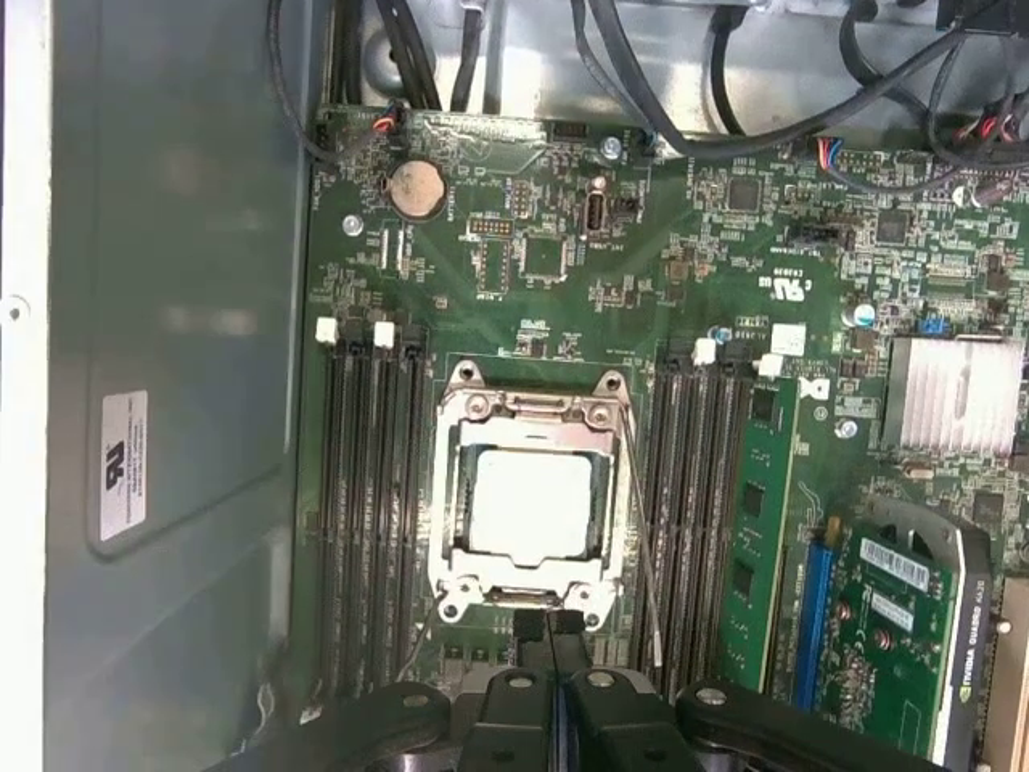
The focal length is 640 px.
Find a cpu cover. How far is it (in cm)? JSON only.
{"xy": [529, 415], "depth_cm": 23.9}
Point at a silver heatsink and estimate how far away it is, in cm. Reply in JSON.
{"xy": [949, 396], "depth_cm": 23.6}
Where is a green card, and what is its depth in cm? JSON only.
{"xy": [901, 611], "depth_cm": 19.9}
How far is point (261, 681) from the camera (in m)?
0.23
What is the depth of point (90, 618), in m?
0.13
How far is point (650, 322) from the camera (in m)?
0.24
